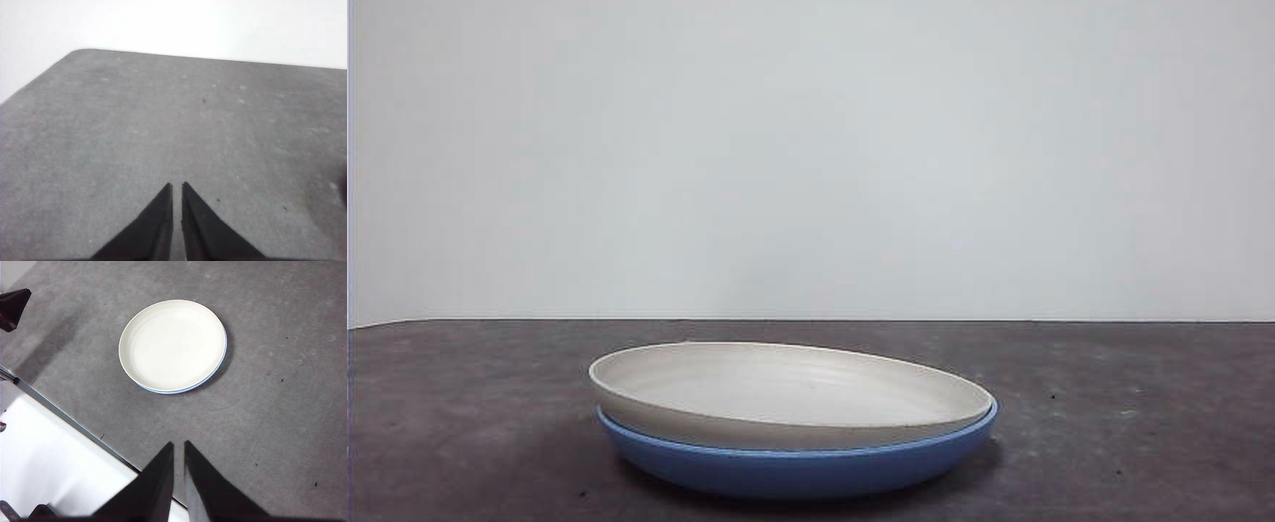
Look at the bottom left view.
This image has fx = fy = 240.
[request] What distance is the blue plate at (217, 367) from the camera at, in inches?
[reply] 16.8 in
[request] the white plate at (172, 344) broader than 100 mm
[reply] yes
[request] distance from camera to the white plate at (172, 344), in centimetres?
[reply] 48.3 cm
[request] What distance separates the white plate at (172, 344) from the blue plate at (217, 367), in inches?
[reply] 4.3 in
